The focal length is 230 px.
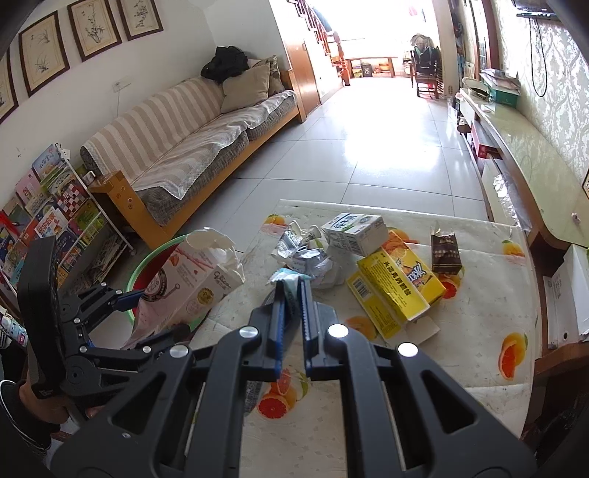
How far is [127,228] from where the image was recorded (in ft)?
4.587

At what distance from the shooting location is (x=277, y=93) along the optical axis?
6.033 feet

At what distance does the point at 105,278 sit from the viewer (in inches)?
48.68

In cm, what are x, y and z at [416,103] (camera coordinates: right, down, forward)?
(145.0, -149.0, 205.2)

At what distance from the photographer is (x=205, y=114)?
5.583ft

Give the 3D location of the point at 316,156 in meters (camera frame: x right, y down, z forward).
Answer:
(0.169, -0.536, 1.568)

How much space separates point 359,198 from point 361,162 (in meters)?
0.377

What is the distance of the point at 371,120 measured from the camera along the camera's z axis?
1.872 metres

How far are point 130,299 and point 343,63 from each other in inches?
162.62

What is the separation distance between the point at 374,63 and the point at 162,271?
194.97 inches

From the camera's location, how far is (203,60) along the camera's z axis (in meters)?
1.760

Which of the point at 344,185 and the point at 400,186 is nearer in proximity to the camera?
the point at 400,186

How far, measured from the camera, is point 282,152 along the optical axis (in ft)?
5.737

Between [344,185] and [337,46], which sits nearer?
[344,185]

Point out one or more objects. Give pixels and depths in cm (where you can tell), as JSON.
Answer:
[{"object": "low cabinet", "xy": [523, 154]}, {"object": "fruit-print cloth", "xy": [479, 294], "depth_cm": 24.2}, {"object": "box", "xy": [184, 283], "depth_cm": 18.7}, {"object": "brown carton", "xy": [445, 250], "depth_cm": 28.6}, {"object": "grey-blue foil wrapper", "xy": [289, 283], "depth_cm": 11.5}, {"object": "yellow carton", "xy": [401, 283], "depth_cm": 25.6}]

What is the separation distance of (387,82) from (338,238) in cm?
396.1

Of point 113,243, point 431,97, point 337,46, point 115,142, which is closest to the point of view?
point 115,142

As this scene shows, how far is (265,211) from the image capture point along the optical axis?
1.248m
